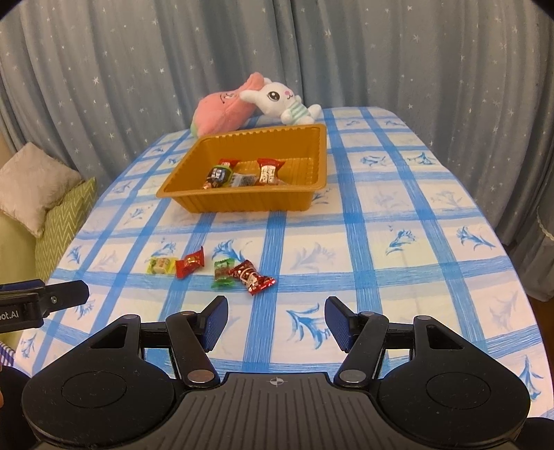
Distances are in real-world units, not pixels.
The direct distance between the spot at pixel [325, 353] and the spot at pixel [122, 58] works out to 1.085 m.
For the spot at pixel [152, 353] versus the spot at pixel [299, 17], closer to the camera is the spot at pixel [152, 353].
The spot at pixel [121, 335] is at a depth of 0.074 m.
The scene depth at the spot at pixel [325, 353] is 0.237 m.
